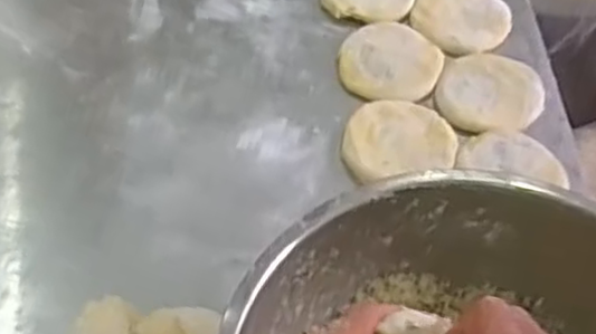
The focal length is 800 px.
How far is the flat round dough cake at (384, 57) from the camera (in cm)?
68.2
